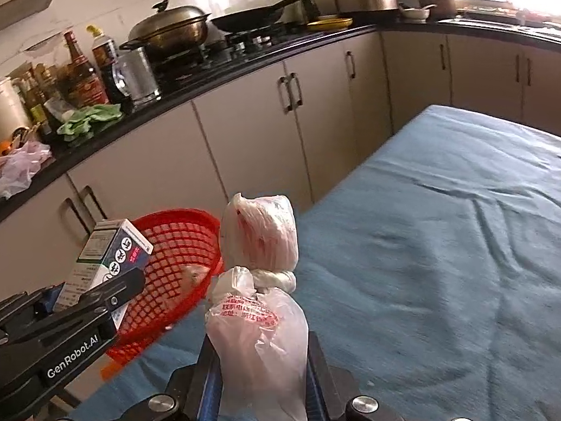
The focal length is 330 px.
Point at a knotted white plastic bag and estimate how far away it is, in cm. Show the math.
Pixel: (259, 332)
Edge pixels: (216, 351), (306, 352)
Size in pixels = √((306 - 216)² + (352 - 351)²) = 90 px
Real size ≈ 2.8 cm
Depth = focal length × real size / size in pixels = 330 × 2.8 / 90 = 10.3 cm
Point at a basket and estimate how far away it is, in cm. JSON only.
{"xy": [183, 237], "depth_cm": 42.6}
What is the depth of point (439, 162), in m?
0.360
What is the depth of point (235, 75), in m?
0.907
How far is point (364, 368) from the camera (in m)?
0.204
